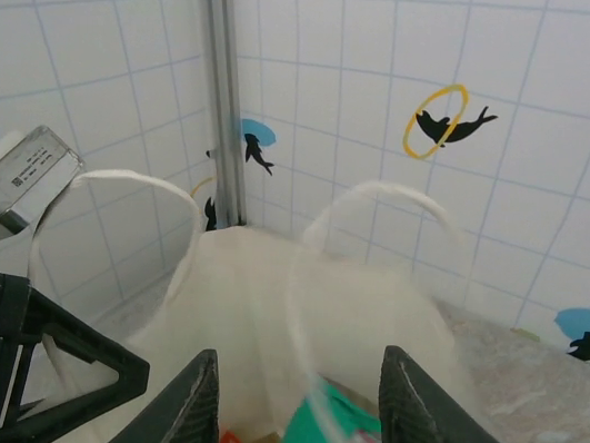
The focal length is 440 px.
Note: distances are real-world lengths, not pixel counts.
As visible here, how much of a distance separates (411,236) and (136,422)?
1.913ft

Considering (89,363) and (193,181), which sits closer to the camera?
(89,363)

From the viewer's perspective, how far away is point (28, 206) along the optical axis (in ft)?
0.547

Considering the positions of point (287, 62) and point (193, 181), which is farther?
point (193, 181)

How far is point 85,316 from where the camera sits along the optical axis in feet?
2.043

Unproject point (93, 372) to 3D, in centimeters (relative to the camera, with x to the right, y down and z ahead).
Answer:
(-9.2, 6.9, 19.9)

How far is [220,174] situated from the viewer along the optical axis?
2.457 ft

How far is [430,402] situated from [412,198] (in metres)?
0.542

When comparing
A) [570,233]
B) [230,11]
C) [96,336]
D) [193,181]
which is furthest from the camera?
[193,181]

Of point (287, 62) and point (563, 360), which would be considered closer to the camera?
point (563, 360)

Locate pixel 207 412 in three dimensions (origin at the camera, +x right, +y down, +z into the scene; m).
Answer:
(-0.017, 0.037, 0.084)

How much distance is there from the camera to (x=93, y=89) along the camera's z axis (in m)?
0.523

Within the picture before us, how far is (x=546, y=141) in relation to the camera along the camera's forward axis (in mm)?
463

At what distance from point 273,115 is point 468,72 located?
0.292m

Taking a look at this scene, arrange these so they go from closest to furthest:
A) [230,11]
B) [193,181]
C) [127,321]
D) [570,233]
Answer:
[570,233] < [127,321] < [230,11] < [193,181]

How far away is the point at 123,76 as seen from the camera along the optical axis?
1.799 ft

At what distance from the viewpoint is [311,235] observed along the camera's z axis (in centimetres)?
72.5

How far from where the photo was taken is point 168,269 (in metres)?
0.732

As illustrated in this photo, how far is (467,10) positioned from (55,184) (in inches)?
17.40

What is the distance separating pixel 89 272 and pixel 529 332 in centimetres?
60.1

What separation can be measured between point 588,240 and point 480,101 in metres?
0.196

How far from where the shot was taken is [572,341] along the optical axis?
543 millimetres

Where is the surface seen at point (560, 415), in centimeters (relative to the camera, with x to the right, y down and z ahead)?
(27.9, 20.4, 45.8)
